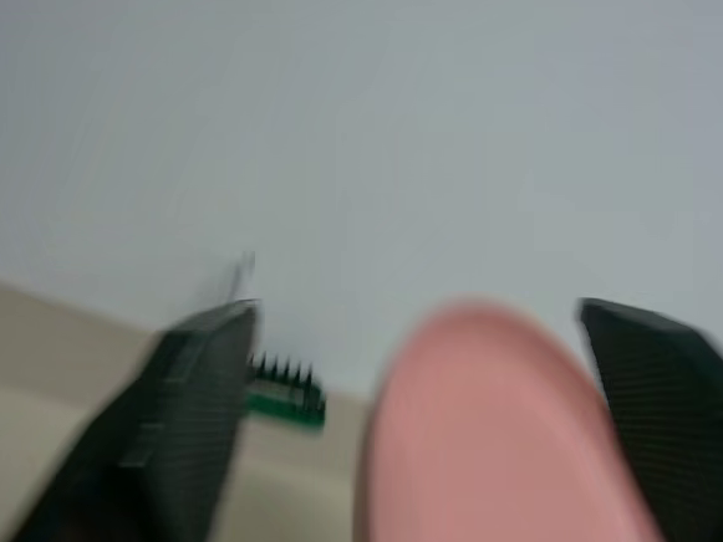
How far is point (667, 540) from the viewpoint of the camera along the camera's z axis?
74 mm

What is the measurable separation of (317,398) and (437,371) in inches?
20.33

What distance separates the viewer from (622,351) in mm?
86

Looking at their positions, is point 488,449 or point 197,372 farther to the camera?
point 488,449

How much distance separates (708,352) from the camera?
6.9cm

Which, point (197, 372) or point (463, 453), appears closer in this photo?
point (197, 372)

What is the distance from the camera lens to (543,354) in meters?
0.246

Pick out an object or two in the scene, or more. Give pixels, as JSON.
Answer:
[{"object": "pink plate", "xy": [499, 459]}]

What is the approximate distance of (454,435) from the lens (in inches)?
7.62

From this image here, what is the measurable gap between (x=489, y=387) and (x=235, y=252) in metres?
0.491

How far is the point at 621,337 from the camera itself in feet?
0.285

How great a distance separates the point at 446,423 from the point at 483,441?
0.083 ft

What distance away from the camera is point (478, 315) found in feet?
0.727

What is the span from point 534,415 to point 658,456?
17.0 centimetres

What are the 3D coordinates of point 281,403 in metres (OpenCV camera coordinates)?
(-0.100, 0.167, 0.625)

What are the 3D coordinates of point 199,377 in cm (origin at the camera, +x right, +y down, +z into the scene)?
(-2.3, 1.5, 7.2)

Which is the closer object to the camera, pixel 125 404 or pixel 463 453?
pixel 125 404

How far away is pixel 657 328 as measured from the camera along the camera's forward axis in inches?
2.99
